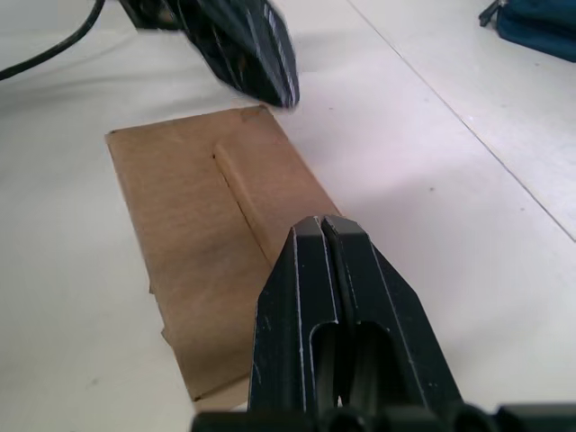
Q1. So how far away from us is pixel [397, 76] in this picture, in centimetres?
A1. 27.4 centimetres.

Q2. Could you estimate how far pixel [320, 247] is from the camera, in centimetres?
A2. 8.2 centimetres.

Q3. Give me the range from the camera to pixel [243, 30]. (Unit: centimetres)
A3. 11.8 centimetres.

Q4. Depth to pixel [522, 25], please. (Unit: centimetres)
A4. 31.5 centimetres.

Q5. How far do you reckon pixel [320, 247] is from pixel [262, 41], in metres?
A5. 0.078 metres.

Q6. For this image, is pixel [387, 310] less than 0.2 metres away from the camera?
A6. Yes.

